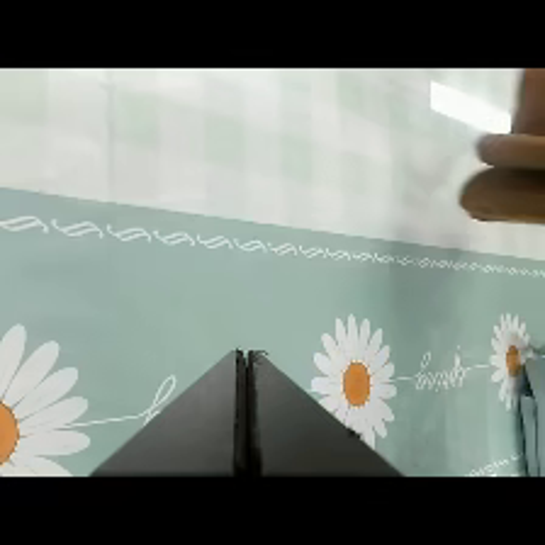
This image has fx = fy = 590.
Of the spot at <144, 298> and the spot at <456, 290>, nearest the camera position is the spot at <144, 298>.
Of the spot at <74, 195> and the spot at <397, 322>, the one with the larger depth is the spot at <397, 322>.
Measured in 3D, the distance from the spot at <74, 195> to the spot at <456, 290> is 0.441 m.
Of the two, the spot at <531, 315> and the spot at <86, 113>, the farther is the spot at <531, 315>.
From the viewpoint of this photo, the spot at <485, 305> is 0.677 m away.
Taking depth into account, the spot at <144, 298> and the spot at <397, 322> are 0.277 m apart.
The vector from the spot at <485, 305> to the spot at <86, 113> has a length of 0.507 m.
